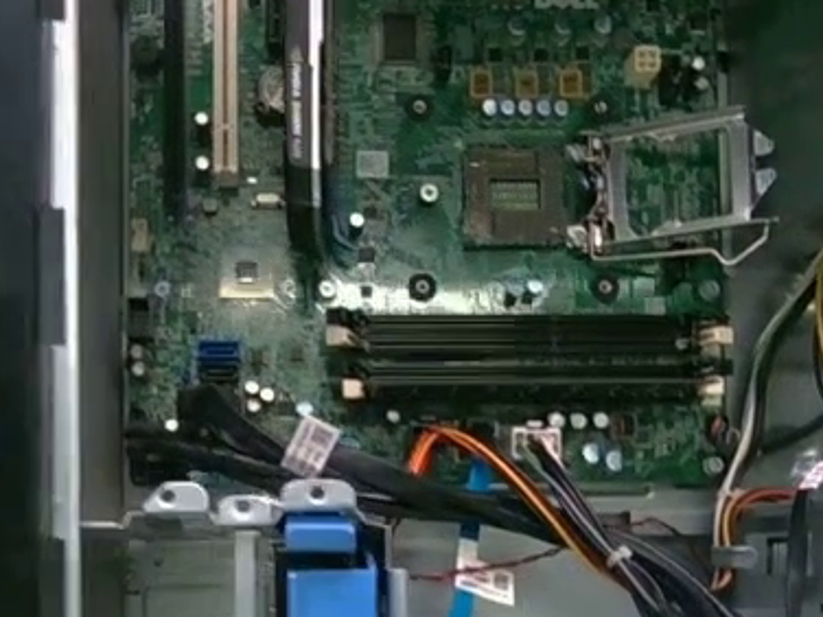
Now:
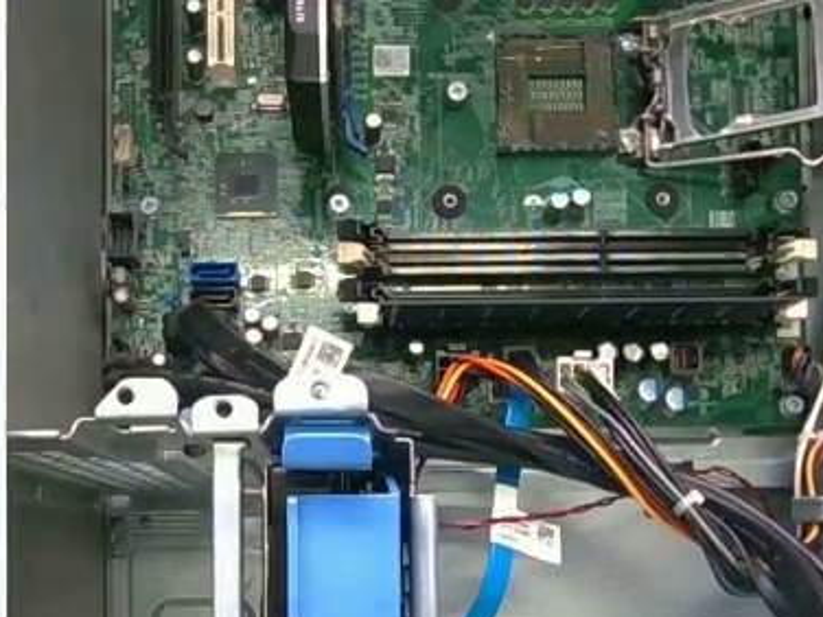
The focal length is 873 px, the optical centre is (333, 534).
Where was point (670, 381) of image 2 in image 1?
[610, 445]
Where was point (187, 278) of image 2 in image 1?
[195, 353]
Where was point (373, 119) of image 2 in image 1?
[356, 218]
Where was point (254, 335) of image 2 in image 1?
[254, 405]
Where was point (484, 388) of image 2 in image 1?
[451, 452]
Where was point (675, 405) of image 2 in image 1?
[614, 466]
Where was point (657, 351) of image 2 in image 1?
[599, 420]
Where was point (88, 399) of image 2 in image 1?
[113, 463]
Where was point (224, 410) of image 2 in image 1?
[243, 507]
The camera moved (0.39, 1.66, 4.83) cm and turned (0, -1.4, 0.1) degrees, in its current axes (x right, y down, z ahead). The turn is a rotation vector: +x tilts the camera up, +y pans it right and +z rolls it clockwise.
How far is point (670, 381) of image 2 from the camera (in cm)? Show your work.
Same point in image 1: (610, 445)
Lens distortion: small
Without the rotation = (610, 445) rotated by (0, 1.4, -0.1) degrees = (634, 444)
Shift in y = 444 - 381 = 63 px
Pixels from centre = 444 - 534 = -90 px
Depth = (focal length * move down - pixels from centre * move ahead) / shift = (873 * 1.66 - (-90) * 4.83) / 63 = (1449.18 - (-434.7)) / 63 = 1883.88 / 63 = 29.9 cm
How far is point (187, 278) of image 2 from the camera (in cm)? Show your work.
Same point in image 1: (195, 353)
Lens distortion: small
Without the rotation = (195, 353) rotated by (0, 1.4, -0.1) degrees = (216, 354)
Shift in y = 354 - 278 = 76 px
Pixels from centre = 354 - 534 = -180 px
Depth = (focal length * move down - pixels from centre * move ahead) / shift = (873 * 1.66 - (-180) * 4.83) / 76 = (1449.18 - (-869.4)) / 76 = 2318.58 / 76 = 30.5 cm
